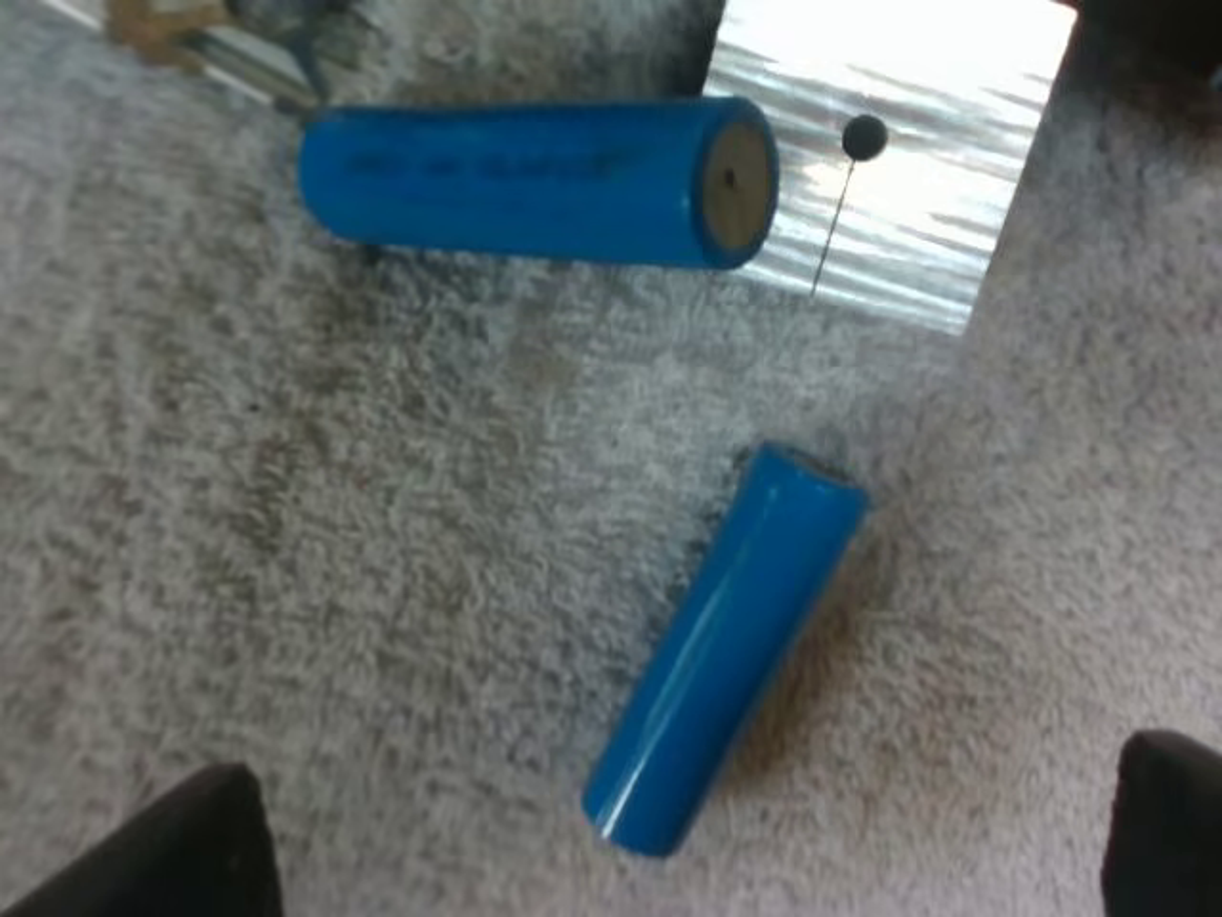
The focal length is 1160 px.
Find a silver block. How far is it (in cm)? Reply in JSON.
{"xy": [898, 170], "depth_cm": 13.5}
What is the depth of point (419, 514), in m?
0.17
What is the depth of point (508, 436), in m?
0.17
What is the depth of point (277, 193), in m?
0.16
